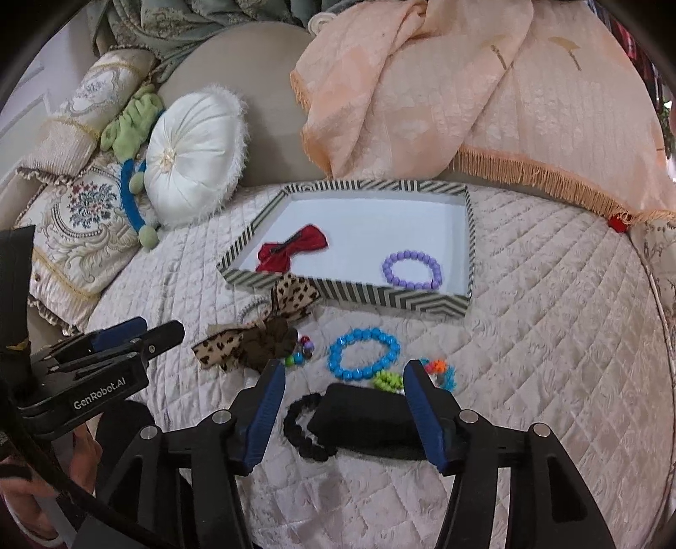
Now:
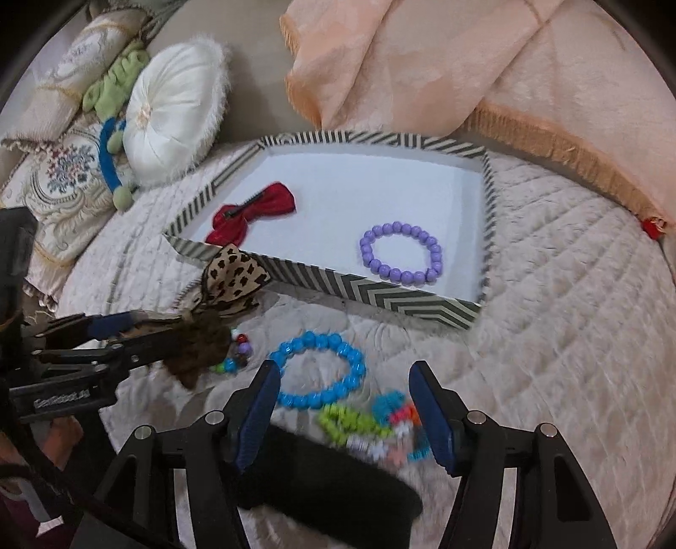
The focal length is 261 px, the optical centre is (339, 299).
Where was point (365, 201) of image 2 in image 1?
[380, 236]
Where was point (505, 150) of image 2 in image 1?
[483, 183]
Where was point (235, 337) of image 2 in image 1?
[299, 338]
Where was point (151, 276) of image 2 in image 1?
[201, 303]
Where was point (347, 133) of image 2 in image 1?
[359, 182]
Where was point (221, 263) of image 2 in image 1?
[286, 284]
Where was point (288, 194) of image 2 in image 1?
[320, 233]
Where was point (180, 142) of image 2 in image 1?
[207, 187]
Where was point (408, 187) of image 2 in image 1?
[411, 223]
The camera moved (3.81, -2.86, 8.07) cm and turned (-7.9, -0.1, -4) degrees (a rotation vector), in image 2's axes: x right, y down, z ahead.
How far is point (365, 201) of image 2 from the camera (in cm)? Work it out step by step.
Match in image 1: (380, 236)
Lens distortion: small
Corrected for the turn = (380, 236) rotated by (7.9, 0.1, 4) degrees = (388, 200)
Disparity in x = 388 - 365 = 23 px
Pixels from centre = 388 - 339 = 49 px
Depth = (focal length * move right - pixels from centre * move ahead) / disparity = (261 * 3.81 - 49 * 8.07) / 23 = (994.41 - 395.43) / 23 = 598.98 / 23 = 26.0 cm
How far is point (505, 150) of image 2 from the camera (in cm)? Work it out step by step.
Match in image 1: (483, 183)
Lens distortion: too large to triangulate
Depth by eye: about 27.8 cm
